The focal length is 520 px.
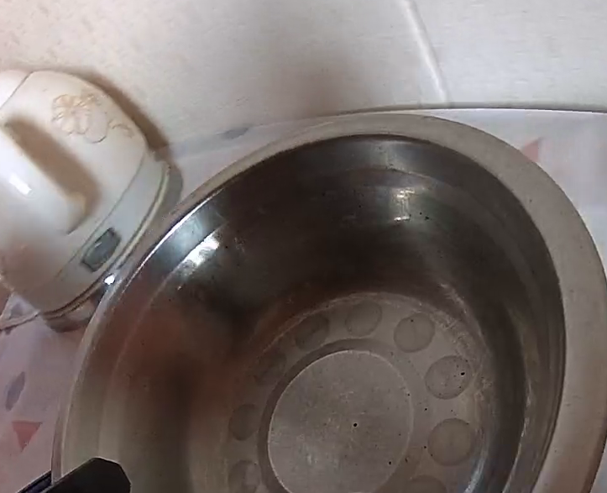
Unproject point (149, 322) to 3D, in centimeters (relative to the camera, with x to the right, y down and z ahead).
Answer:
(-6.0, 2.6, 19.3)

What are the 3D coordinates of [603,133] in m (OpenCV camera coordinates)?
(0.145, -0.065, 0.228)

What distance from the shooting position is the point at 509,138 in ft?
0.834

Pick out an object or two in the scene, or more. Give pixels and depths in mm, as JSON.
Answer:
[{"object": "steel bowl", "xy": [344, 374], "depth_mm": 171}]

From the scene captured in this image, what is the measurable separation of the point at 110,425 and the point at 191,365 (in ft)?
0.128

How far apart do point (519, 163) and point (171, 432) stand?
148 millimetres

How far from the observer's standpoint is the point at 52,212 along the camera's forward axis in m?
0.306

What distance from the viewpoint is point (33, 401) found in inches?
13.25

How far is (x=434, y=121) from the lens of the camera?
154mm

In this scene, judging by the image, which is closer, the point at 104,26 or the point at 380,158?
the point at 380,158

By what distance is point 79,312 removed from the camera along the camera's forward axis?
0.357 metres

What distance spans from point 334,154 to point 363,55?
0.159 m

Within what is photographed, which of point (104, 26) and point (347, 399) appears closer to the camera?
point (347, 399)

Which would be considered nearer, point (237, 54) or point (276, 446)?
point (276, 446)

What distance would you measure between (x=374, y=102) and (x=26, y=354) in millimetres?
330

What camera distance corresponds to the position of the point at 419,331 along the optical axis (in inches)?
6.49

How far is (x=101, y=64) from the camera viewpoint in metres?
0.391

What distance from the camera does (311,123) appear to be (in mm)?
356
